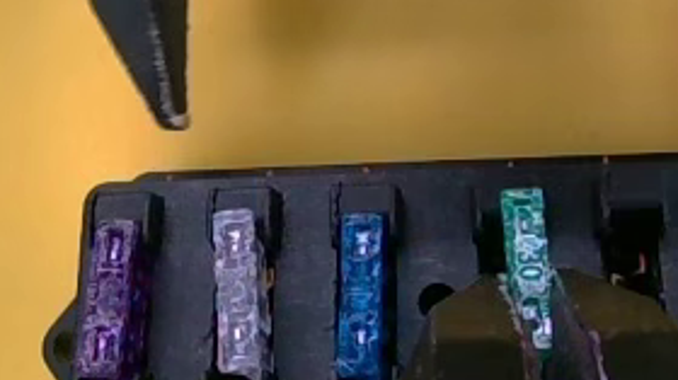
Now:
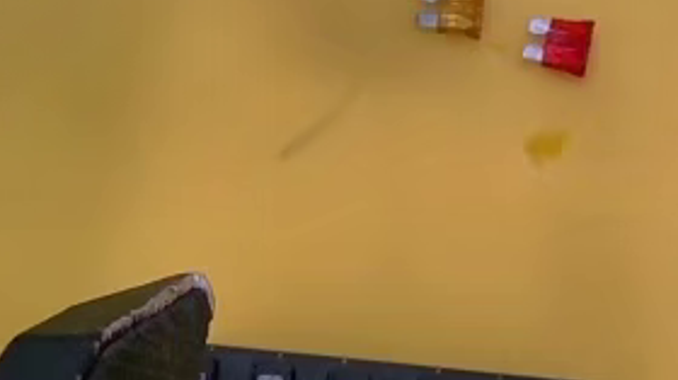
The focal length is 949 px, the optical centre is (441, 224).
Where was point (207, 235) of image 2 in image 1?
hidden
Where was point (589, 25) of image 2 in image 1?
out of view
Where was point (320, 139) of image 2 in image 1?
out of view
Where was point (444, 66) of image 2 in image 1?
out of view
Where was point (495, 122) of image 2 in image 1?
out of view
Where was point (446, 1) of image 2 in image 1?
out of view
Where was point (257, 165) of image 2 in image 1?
out of view
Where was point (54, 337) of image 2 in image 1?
on the gripper
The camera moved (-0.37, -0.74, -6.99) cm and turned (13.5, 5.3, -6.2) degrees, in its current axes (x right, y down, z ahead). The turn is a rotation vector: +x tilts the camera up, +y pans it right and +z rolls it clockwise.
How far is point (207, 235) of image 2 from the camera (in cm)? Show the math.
Same point in image 1: hidden, so can't triangulate
Estimated depth ≈ 22.8 cm
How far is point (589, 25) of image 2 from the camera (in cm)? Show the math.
Same point in image 1: out of view, so can't triangulate
Estimated depth ≈ 26.1 cm
